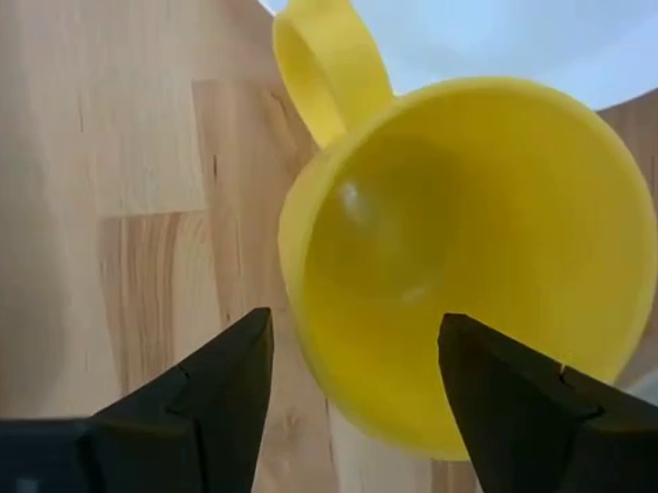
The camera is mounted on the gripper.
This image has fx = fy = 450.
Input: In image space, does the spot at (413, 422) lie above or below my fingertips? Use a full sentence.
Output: The spot at (413, 422) appears below the fingertips in the image.
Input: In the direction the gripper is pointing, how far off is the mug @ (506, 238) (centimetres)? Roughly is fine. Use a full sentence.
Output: The axial distance from the jaws to the mug @ (506, 238) is 5 centimeters.
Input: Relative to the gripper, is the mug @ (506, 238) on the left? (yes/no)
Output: No
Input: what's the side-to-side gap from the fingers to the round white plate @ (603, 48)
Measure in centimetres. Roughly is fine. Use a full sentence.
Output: Centering the tool tip on the round white plate @ (603, 48) calls for a sideways translation of 12 centimeters to the right.
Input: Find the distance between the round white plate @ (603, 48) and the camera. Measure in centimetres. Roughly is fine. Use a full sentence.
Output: The range from the camera to the round white plate @ (603, 48) is 19 centimeters.
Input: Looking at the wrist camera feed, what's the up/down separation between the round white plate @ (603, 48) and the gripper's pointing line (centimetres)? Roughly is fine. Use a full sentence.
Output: The up/down offset of the round white plate @ (603, 48) from the tool axis, in the gripper frame, is 7 centimeters up.
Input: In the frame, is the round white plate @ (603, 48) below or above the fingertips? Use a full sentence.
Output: The round white plate @ (603, 48) appears above the fingertips in the frame.
